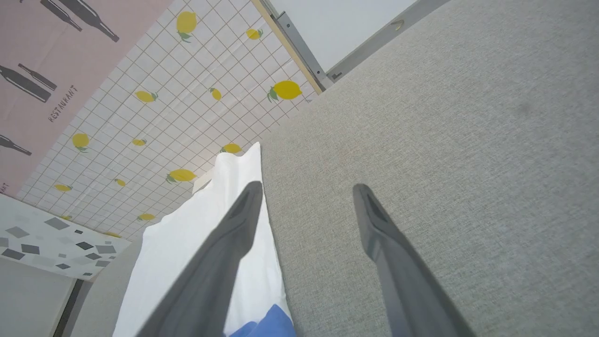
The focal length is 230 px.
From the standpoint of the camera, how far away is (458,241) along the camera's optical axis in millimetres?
148

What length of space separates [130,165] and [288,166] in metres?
0.926

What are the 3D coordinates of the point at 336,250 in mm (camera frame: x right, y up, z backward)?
(31, -71, -194)

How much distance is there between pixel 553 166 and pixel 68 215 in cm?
154.0

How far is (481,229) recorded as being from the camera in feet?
0.473

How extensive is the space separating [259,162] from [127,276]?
35.6 cm

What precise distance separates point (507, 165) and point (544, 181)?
0.022 meters

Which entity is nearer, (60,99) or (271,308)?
(271,308)

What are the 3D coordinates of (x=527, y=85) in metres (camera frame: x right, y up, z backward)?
(0.180, 0.064, -0.176)

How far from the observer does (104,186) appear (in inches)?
38.24

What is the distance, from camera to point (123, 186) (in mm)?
988

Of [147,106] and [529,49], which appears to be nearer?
[529,49]

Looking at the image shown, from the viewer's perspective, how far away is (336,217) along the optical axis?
0.694ft

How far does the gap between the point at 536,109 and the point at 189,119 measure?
36.10 inches

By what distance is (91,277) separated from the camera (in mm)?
1378

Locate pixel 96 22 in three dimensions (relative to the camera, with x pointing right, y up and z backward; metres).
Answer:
(-0.574, 0.405, -0.618)

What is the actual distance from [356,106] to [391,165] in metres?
0.116

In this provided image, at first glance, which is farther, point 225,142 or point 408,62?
point 225,142

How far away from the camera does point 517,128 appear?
6.40 inches

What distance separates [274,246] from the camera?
0.235 m

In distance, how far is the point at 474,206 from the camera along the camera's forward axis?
0.153 m

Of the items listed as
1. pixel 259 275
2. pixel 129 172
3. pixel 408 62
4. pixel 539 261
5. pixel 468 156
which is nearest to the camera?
pixel 539 261

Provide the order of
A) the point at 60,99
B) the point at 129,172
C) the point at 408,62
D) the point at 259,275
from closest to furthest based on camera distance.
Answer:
the point at 259,275 → the point at 408,62 → the point at 60,99 → the point at 129,172
